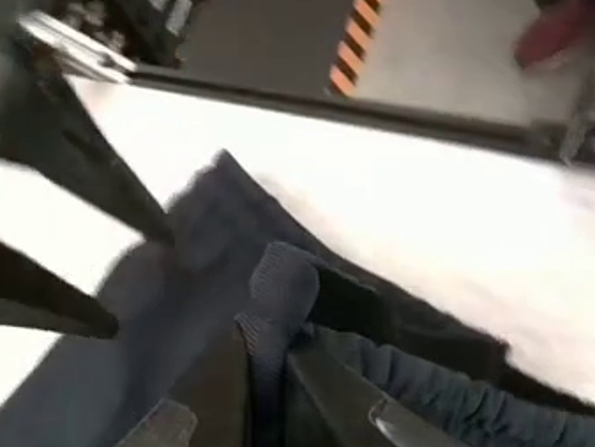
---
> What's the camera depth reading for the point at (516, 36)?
125.6 centimetres
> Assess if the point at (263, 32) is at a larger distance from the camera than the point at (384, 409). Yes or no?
Yes
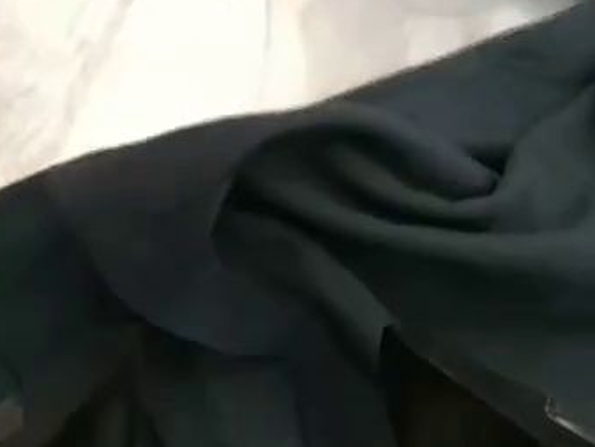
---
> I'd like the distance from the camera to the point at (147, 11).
25.9 centimetres
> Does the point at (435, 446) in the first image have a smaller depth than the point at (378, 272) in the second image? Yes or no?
Yes
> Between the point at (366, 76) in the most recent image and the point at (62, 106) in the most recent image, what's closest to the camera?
The point at (62, 106) in the most recent image
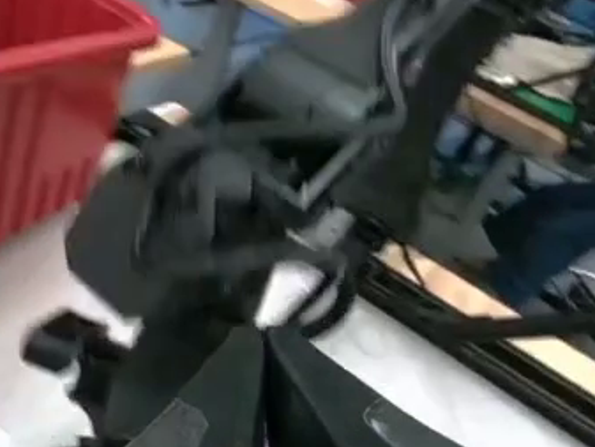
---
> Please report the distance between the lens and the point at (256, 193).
26.1 centimetres
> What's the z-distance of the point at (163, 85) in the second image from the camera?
23.6 centimetres
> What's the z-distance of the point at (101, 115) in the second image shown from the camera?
21.7 centimetres
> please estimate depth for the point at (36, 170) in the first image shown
19.2 centimetres
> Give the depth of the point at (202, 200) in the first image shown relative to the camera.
34.0 centimetres
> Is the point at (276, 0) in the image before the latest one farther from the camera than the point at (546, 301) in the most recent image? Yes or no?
No
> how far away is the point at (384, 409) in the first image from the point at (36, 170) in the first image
16.3 centimetres
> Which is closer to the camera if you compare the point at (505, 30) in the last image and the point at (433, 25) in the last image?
The point at (433, 25) in the last image
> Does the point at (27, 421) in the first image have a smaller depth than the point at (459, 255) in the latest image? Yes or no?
Yes
